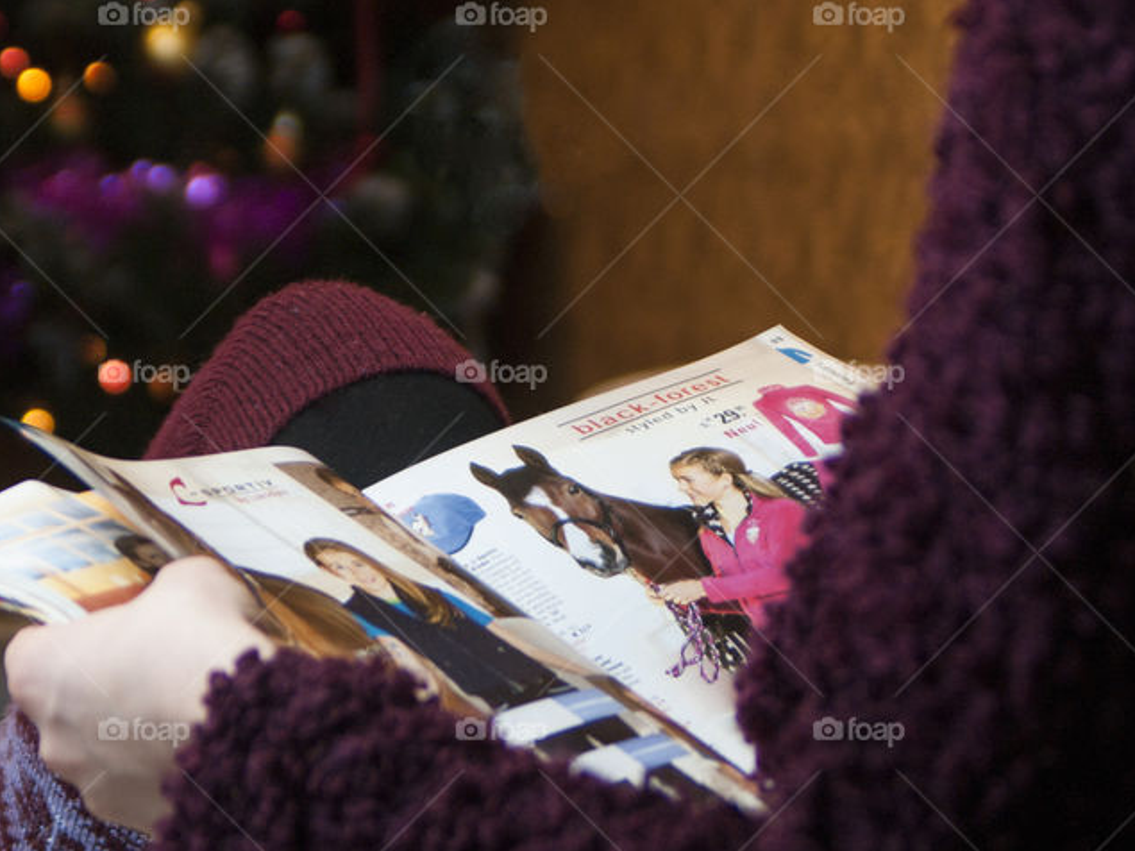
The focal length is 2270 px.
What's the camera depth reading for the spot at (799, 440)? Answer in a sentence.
Seen from the camera, the spot at (799, 440) lies at a depth of 35.8 inches.

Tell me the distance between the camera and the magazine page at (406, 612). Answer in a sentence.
The z-distance from the camera to the magazine page at (406, 612) is 29.4 inches.

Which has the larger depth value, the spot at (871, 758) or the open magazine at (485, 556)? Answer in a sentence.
Comparing the open magazine at (485, 556) and the spot at (871, 758), the more distant object is the open magazine at (485, 556).

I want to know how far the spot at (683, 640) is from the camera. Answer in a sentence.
The estimated depth of the spot at (683, 640) from the camera is 31.8 inches.

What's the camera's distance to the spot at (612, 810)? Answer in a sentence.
The camera sees the spot at (612, 810) at a depth of 24.8 inches.

